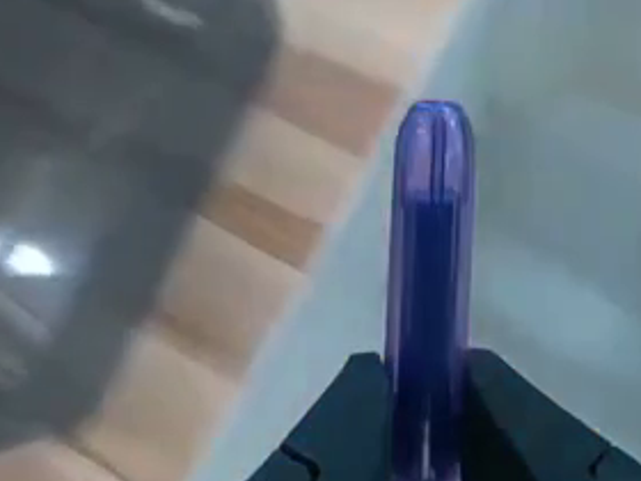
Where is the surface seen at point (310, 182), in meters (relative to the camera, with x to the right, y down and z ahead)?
(-0.003, -0.020, 0.255)

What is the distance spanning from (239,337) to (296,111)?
0.081 m

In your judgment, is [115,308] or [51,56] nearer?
[115,308]

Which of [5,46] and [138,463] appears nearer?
[138,463]

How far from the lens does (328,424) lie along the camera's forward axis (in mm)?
79

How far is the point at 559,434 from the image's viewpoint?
75 mm

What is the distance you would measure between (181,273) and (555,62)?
0.459 feet

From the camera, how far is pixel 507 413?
0.266ft

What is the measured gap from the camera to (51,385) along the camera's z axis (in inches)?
10.07

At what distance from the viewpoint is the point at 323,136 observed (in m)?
0.257

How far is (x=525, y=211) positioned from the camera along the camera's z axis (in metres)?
0.236

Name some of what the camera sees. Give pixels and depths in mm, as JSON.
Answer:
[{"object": "purple marker", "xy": [426, 278], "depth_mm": 89}]

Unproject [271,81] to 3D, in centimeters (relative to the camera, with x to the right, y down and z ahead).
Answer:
(-1.7, -5.6, 26.5)

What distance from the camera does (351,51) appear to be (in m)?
0.261

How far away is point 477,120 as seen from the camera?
0.240 m

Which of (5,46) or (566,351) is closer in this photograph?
(566,351)

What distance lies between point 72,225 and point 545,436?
0.731 feet

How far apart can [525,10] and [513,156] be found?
0.056 m
